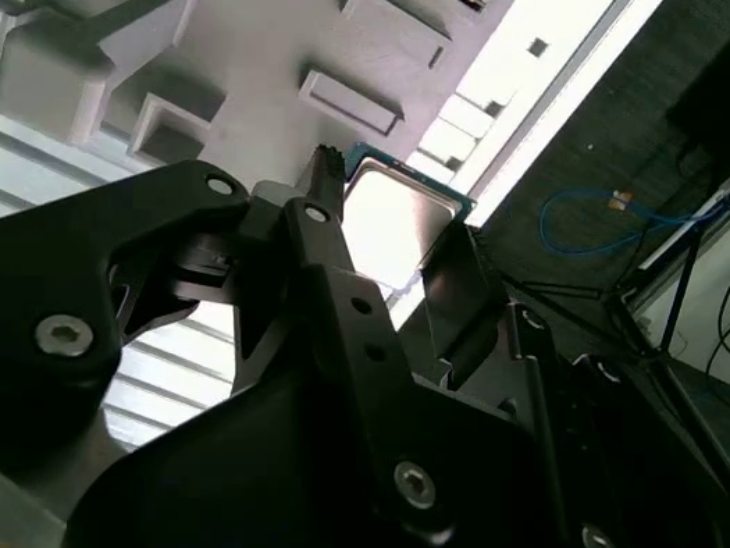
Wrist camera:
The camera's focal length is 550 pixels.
Along the viewing direction, how far away is pixel (200, 541)? (in centimeters) 5.6
Is pixel (563, 490) in front of the cpu at (398, 217), as seen from the camera? yes
Am I right that pixel (673, 210) is closer to the camera than pixel (399, 42), or not? no
Is the distance from the camera to pixel (453, 298) greater than the distance to pixel (387, 340)? yes
distance from camera to pixel (537, 360)? (in centimeters) 10.2
